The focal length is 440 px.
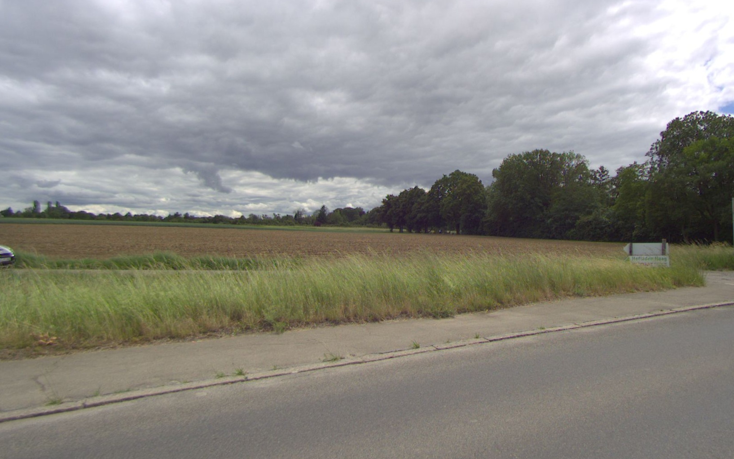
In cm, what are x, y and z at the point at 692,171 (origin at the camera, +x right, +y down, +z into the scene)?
(5610, -961, 7341)

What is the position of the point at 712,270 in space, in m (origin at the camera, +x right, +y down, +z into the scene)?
(13.16, 1.49, 16.25)

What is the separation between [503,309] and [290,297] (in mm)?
3928

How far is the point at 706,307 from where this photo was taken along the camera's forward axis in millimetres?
8316

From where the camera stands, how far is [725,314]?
25.2ft

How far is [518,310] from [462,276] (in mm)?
1431

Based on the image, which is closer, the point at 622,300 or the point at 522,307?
the point at 522,307

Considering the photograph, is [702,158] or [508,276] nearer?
[508,276]

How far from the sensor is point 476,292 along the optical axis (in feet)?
28.3

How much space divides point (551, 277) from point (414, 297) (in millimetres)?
3903

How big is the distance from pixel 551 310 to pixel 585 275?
3.22 m

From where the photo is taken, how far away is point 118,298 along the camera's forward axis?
634 cm

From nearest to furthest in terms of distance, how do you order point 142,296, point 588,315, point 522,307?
1. point 142,296
2. point 588,315
3. point 522,307

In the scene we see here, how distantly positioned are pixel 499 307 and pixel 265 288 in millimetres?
4306

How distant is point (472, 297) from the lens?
27.4 ft

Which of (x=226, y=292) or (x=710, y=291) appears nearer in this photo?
(x=226, y=292)

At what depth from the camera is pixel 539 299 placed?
353 inches

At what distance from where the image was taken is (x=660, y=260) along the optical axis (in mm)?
12876

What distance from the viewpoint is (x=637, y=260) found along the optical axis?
12299 millimetres

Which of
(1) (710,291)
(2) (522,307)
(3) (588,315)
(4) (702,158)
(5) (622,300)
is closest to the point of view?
(3) (588,315)

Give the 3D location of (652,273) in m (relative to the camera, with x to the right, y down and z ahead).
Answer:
(7.91, 1.16, 11.92)

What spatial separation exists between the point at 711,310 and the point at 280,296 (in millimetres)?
8090

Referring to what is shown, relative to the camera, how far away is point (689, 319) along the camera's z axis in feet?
23.7
